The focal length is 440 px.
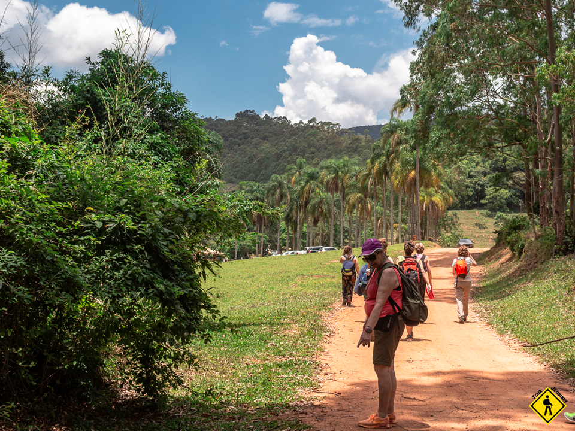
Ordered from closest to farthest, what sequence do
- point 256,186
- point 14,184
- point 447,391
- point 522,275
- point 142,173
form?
point 14,184 → point 142,173 → point 447,391 → point 522,275 → point 256,186

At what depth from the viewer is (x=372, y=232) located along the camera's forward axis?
3068 inches

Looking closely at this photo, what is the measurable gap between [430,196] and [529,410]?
5139 cm

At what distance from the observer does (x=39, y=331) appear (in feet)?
13.4

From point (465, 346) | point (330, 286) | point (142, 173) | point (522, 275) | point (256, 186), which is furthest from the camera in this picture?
point (256, 186)

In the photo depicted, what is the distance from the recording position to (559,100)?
12.6 m

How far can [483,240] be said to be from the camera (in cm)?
6675

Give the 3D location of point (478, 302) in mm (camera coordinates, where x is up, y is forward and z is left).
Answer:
(-2739, 13797, -6015)

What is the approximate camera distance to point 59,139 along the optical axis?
30.9 feet

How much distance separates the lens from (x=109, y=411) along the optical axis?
527cm

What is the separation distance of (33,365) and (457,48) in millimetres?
19005

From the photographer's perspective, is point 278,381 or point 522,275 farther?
point 522,275

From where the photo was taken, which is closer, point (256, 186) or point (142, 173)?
point (142, 173)

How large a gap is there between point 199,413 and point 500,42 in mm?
18401

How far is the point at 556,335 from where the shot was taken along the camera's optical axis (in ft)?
27.9

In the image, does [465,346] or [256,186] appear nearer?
[465,346]

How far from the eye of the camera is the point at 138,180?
5.09 meters

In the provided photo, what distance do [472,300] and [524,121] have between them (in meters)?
9.50

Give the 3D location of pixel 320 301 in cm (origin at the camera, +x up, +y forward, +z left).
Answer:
(-296, 1511, -114)

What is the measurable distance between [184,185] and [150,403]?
199 inches

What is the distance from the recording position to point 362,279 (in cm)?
908

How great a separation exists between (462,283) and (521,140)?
44.7ft

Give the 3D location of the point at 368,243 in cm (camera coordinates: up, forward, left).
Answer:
(-32, 510, -94)
